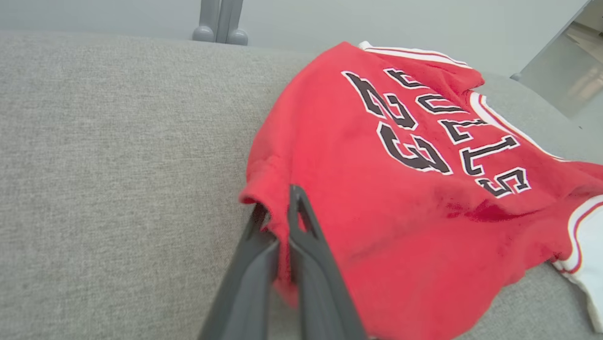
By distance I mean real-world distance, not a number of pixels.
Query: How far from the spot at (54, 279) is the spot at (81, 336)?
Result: Estimated: 2.8 centimeters.
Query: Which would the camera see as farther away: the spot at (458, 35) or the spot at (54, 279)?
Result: The spot at (458, 35).
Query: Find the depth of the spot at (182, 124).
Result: Estimated at 19.7 centimeters.
